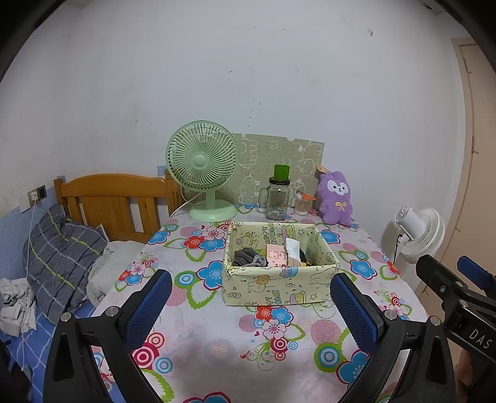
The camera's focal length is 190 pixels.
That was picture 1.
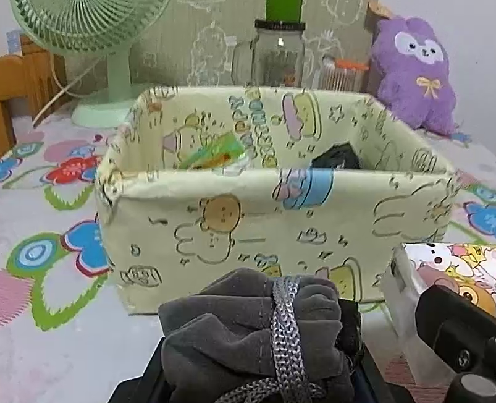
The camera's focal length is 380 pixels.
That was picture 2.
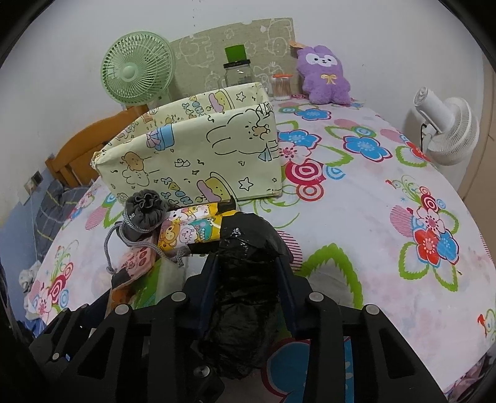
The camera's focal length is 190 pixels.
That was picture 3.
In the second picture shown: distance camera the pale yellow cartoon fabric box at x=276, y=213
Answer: Maybe 18.4 centimeters.
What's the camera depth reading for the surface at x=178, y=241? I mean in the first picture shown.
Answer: 49.9 centimeters, roughly.
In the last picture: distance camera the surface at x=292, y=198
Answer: I'd estimate 19.1 centimeters.
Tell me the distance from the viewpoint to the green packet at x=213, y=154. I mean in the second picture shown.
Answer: Maybe 24.3 centimeters.
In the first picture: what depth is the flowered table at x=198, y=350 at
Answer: The flowered table at x=198, y=350 sits about 22.8 centimeters away.
